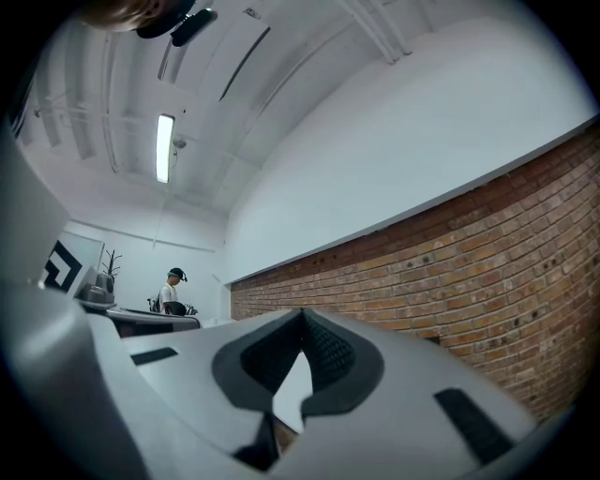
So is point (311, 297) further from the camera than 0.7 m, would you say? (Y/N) Y
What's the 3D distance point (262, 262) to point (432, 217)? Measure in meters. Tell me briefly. The vector from point (262, 262) to point (432, 217) has a length of 1.450 m.
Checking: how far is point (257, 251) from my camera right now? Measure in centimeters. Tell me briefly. From the viewpoint of this photo, point (257, 251) is 160.7 cm away.
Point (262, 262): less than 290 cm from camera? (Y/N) Y
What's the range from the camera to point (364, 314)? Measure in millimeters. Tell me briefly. The distance from the camera to point (364, 314) is 744 mm.
